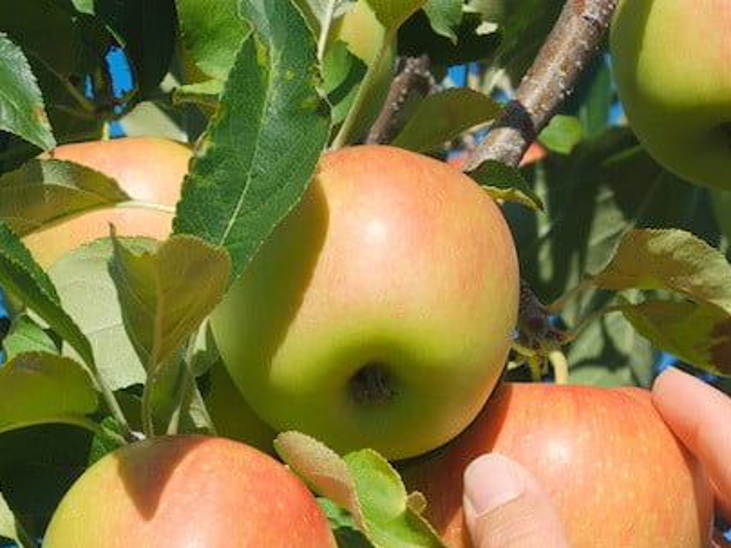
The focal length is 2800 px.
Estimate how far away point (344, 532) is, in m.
0.701
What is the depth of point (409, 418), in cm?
73.2
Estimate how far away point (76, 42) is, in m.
0.856
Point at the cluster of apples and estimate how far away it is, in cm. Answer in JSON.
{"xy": [266, 545], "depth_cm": 68.5}
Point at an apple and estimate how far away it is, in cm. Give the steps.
Position in the image: (373, 304)
Edge pixels: (286, 427), (467, 178)
Apparent span = sqrt((467 - 286)^2 + (427 - 178)^2) = 308 px
Physical span ≈ 7.9 cm
Distance from the camera = focal length * physical span / apparent span = 2800 * 7.9 / 308 = 71.8 cm
